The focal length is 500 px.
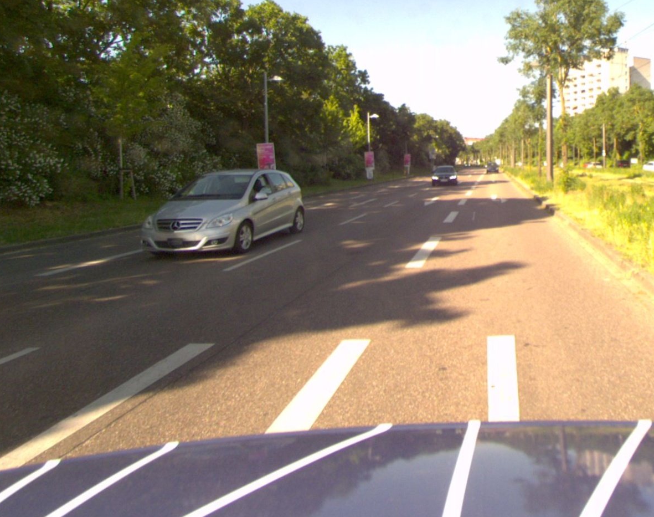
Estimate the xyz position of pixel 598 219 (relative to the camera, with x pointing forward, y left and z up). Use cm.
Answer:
(920, -544, 65)

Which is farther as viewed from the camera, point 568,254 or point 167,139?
point 167,139

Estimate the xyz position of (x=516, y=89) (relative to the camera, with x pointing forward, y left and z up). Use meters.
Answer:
(28.83, -11.71, 10.36)

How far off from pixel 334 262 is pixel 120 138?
56.7 ft

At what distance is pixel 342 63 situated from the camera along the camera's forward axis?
53.1 m

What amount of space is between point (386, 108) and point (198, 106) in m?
32.5

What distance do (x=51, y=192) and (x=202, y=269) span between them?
11.5 m

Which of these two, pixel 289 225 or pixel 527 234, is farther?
pixel 289 225

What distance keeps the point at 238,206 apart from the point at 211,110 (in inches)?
909

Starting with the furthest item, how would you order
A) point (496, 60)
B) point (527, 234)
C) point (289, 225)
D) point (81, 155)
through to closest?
point (81, 155)
point (496, 60)
point (289, 225)
point (527, 234)

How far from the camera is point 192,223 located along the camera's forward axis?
32.9 feet

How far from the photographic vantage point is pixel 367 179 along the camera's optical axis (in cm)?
4825

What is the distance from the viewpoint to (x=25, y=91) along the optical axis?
20.8 meters

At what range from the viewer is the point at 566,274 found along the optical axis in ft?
22.7

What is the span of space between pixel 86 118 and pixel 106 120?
782 millimetres

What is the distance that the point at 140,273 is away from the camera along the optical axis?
10.0m

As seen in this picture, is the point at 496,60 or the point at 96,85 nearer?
the point at 496,60

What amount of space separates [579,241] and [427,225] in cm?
503

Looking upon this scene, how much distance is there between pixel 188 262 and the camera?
10.7 metres

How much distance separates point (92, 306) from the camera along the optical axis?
792 centimetres

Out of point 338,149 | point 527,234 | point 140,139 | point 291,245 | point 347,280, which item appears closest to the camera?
point 347,280

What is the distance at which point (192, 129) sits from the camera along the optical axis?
90.3ft

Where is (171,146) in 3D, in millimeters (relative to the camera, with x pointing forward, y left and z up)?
(25719, 6692, 5303)
